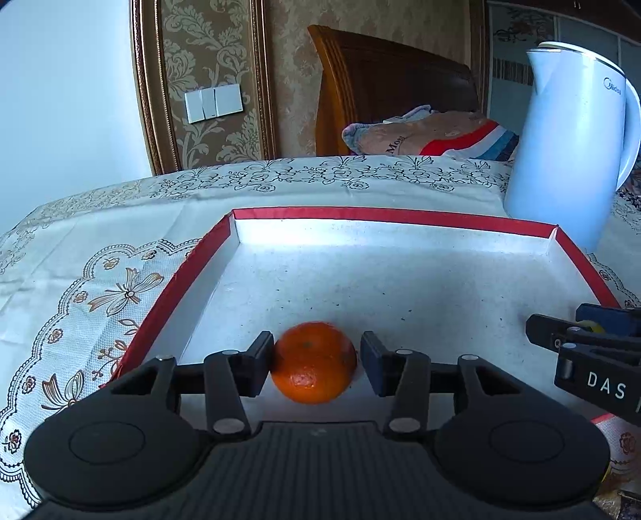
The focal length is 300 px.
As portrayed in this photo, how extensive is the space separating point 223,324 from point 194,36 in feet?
2.626

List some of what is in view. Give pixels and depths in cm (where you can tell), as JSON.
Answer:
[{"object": "folded cloth", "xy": [433, 134], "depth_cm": 99.1}, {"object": "orange tangerine", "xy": [313, 362], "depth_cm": 13.2}, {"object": "wooden chair", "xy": [385, 88], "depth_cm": 110.8}, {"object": "lace-patterned tablecloth", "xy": [80, 288]}, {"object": "red-rimmed tray", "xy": [385, 216], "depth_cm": 24.6}]

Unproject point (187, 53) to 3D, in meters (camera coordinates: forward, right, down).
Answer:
(0.587, -0.343, -0.560)

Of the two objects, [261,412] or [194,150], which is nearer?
[261,412]

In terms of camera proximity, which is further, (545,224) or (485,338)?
(545,224)

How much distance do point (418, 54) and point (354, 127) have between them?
84.7cm

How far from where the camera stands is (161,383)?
0.246 feet

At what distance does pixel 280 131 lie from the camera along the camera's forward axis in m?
0.975

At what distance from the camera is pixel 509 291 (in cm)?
20.2

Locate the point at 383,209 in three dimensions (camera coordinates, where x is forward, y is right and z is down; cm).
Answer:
(24.7, 5.6, -4.8)

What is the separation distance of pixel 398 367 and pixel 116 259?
0.294 meters

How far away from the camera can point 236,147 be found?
0.838m

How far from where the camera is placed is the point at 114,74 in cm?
49.9

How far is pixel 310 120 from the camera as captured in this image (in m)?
1.049

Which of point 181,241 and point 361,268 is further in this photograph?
point 181,241

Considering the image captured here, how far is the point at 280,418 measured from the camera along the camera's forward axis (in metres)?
0.138

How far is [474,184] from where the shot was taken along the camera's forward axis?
390mm

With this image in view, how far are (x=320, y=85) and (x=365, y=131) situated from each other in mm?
284
